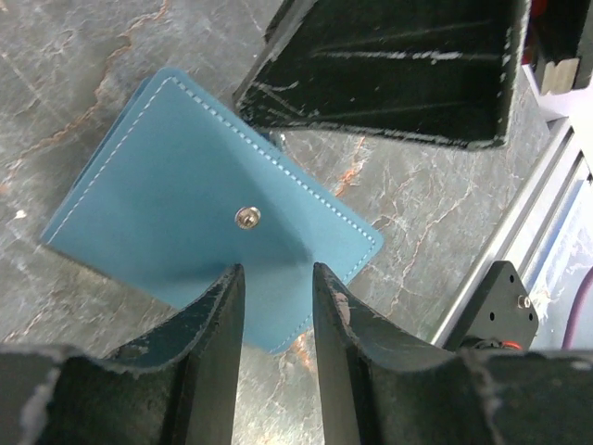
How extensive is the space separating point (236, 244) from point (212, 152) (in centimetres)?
3.5

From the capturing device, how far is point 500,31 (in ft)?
0.302

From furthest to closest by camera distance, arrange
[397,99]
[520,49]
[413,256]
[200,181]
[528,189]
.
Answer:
[528,189] → [413,256] → [200,181] → [397,99] → [520,49]

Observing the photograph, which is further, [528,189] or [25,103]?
[528,189]

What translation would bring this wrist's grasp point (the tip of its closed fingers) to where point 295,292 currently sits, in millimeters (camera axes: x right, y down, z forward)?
(7, 9, 11)

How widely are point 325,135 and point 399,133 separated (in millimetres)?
116

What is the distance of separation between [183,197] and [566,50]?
115 mm

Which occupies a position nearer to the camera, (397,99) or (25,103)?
(397,99)

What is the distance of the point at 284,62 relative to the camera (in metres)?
0.112

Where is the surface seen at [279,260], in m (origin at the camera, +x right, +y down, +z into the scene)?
(-0.007, 0.014, 0.152)

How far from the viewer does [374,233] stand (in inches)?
6.18

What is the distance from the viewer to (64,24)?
5.94 inches

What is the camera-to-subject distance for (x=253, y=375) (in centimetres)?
18.5

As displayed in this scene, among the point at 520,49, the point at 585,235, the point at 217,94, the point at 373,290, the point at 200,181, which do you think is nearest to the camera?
the point at 520,49

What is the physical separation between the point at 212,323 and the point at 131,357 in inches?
0.93

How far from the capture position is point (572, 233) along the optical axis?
0.395m

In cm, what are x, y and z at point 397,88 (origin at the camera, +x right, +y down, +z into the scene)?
(2.7, -3.6, 10.9)

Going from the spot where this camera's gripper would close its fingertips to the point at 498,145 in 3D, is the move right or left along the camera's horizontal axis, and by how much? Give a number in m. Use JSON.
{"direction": "right", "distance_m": 0.057}

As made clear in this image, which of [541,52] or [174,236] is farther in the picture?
[174,236]

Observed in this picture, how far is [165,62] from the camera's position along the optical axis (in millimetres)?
174

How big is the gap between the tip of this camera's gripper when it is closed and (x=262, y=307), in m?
0.020

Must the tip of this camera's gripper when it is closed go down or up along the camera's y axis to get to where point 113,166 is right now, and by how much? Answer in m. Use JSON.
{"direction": "up", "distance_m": 0.037}

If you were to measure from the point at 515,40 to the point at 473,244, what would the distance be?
235 mm

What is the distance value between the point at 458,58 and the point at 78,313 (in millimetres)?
149

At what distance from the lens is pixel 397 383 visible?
44mm

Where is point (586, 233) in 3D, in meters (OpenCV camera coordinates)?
(0.295, 0.011, 0.415)

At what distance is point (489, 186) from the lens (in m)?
0.320
